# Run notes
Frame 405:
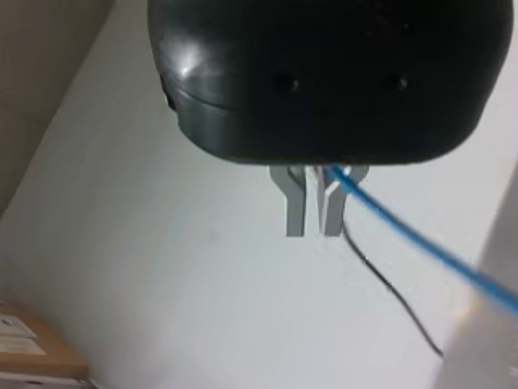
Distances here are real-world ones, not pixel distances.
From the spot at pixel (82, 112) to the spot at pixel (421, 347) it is 5 feet.
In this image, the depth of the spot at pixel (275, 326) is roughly 4 feet.
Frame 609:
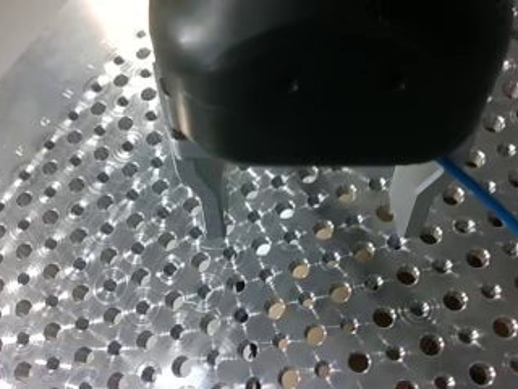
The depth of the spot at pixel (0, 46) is 1 foot.
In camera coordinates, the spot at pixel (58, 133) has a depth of 1 foot.
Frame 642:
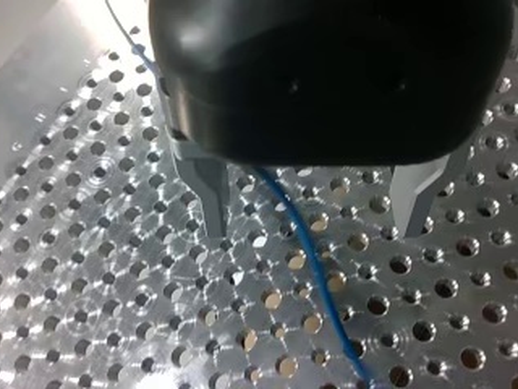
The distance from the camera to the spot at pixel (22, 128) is 1 foot.
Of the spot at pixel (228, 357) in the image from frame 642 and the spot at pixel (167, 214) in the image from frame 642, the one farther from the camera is the spot at pixel (167, 214) in the image from frame 642.
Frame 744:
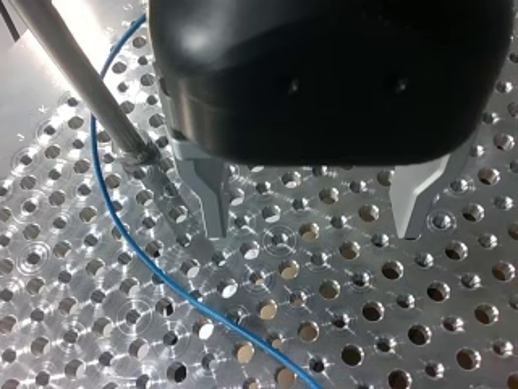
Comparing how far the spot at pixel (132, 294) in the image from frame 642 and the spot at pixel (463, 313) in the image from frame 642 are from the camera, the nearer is the spot at pixel (463, 313) in the image from frame 642.
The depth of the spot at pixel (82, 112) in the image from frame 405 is 7 feet.
